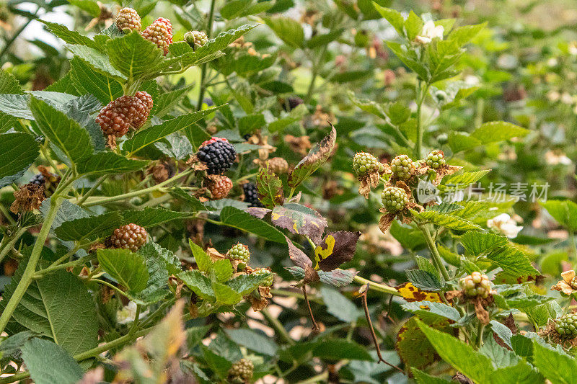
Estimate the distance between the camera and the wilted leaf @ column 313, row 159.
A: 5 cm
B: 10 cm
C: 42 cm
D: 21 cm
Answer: C
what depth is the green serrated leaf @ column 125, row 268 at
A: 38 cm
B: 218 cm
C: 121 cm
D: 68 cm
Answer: A
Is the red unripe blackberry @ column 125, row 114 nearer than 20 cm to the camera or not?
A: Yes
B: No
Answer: B
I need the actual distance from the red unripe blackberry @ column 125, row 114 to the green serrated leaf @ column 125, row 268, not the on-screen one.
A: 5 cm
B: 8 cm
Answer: B
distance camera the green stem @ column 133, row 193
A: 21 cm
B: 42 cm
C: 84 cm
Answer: B
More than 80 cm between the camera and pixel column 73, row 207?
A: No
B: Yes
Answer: A
